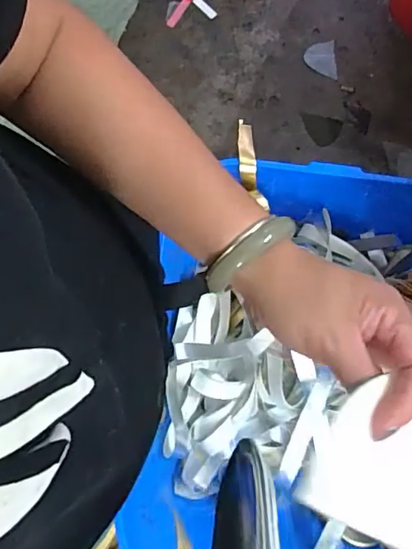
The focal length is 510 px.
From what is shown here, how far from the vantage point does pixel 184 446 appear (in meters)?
0.789

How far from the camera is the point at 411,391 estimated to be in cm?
27.5

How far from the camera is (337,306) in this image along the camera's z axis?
29.5cm

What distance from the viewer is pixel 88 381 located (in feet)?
0.839

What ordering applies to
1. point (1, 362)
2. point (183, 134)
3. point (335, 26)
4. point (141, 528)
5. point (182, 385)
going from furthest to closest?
point (335, 26)
point (182, 385)
point (141, 528)
point (183, 134)
point (1, 362)

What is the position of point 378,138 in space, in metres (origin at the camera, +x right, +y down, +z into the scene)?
(0.484, -0.383, 1.385)

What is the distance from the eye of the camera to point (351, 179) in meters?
0.779

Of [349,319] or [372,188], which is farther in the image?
[372,188]

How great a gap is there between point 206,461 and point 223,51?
1.147 m

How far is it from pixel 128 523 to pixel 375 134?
1125 mm

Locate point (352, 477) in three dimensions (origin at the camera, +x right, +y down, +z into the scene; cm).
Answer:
(21.0, 28.2, 78.5)

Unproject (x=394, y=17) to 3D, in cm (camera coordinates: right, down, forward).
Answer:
(55.6, -75.3, 139.1)

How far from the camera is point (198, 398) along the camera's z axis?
0.845m

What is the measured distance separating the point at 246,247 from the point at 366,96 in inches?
50.33

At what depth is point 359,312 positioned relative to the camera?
293mm

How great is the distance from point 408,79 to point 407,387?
1.358 m

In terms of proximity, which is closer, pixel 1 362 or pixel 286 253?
pixel 1 362

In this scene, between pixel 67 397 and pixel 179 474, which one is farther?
pixel 179 474

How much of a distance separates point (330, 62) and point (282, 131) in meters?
0.279

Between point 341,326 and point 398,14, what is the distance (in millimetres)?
1433

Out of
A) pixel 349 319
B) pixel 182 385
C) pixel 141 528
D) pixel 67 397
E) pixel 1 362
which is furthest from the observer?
pixel 182 385

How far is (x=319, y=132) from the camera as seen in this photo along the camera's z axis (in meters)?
1.406

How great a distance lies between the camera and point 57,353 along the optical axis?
0.220 metres
